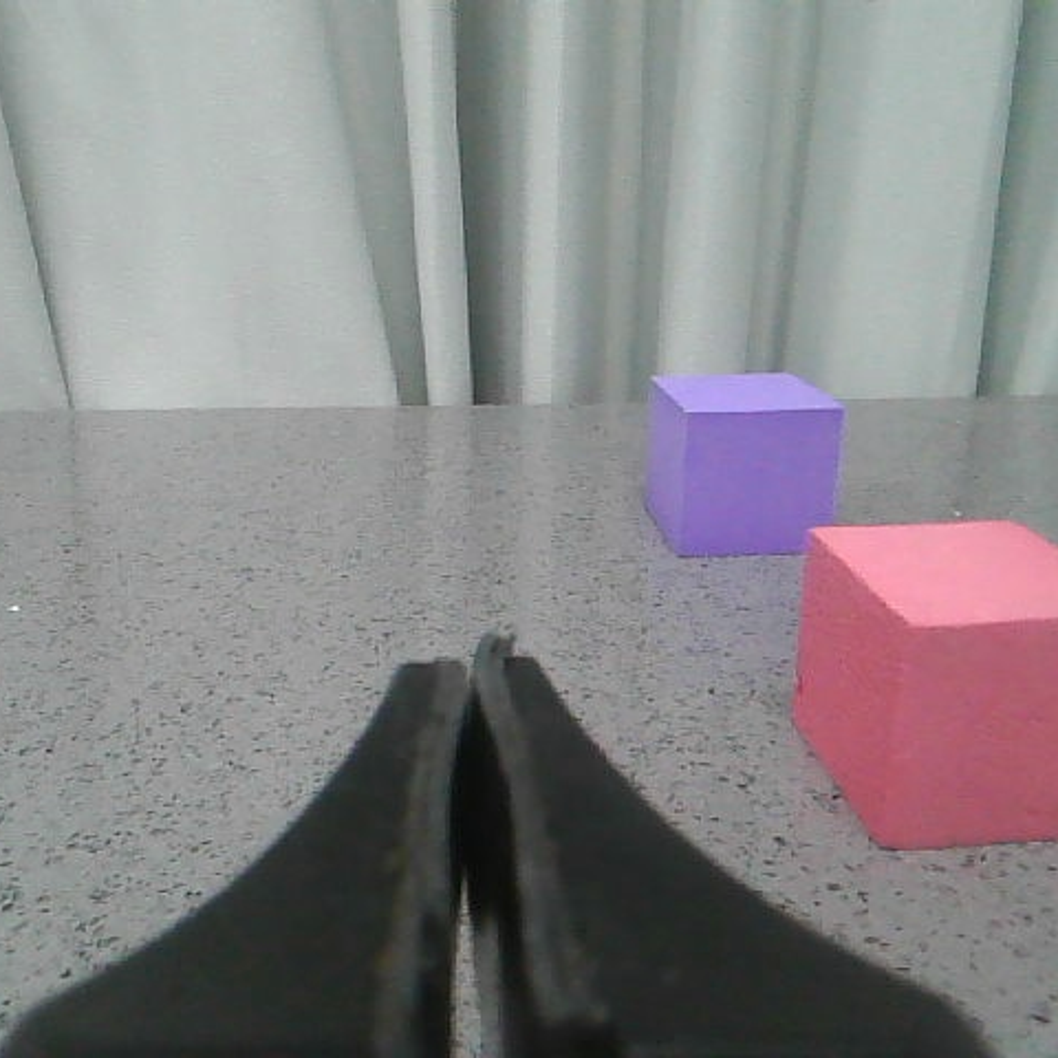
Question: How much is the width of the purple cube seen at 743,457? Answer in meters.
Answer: about 0.080 m

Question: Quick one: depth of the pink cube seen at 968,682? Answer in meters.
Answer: about 0.242 m

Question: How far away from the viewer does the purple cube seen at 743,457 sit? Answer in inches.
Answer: about 16.3 in

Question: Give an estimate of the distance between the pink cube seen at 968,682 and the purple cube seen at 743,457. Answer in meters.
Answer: about 0.181 m

